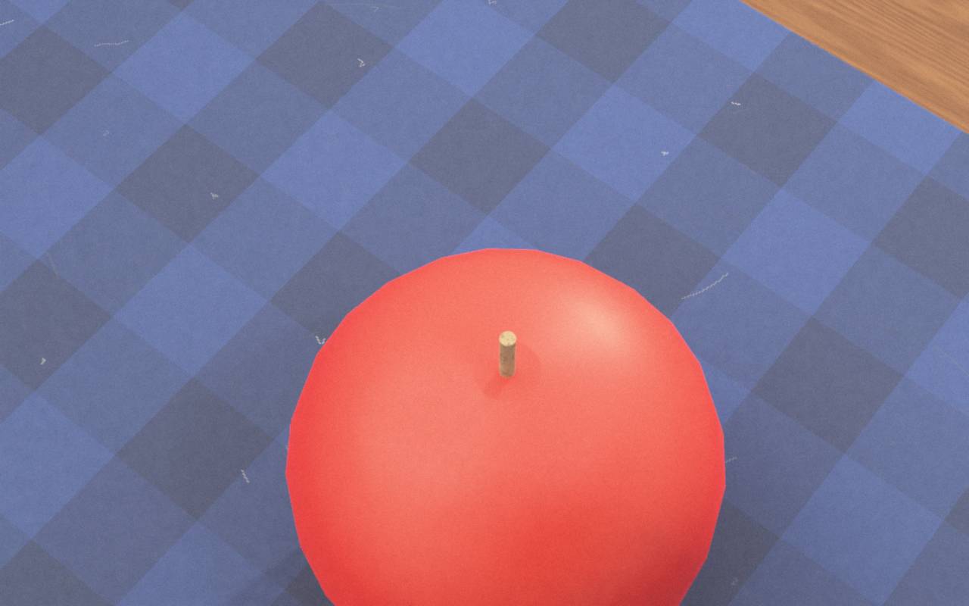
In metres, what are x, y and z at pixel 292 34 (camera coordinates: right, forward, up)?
(-0.043, 0.392, 0.060)

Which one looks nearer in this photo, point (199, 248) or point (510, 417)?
point (510, 417)

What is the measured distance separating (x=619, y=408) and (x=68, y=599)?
118mm

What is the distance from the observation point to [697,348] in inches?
13.81

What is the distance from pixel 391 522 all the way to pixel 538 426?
2.7cm

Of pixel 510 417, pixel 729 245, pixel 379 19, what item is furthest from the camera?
pixel 379 19

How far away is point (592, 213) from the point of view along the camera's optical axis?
36.7 cm

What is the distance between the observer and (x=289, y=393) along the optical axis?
0.346 m

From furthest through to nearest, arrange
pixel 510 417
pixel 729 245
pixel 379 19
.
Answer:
pixel 379 19
pixel 729 245
pixel 510 417

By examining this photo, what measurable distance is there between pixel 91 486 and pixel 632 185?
0.127 metres

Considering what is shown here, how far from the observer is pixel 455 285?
283 mm

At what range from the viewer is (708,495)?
282mm

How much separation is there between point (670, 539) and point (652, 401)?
0.072 feet

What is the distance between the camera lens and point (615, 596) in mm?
272

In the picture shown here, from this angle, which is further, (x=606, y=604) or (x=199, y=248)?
(x=199, y=248)

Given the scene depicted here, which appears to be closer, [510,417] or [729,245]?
[510,417]

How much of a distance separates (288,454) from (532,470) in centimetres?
5.0

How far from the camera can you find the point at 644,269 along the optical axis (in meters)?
0.360

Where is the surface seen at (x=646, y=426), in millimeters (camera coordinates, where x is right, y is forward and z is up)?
(25, 272, -19)

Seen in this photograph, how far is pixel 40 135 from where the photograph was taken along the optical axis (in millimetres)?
378

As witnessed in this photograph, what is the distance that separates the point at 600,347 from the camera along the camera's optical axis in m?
0.275

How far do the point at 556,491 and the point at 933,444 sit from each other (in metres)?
0.107

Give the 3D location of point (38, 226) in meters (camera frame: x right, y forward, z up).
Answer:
(-0.093, 0.366, 0.016)
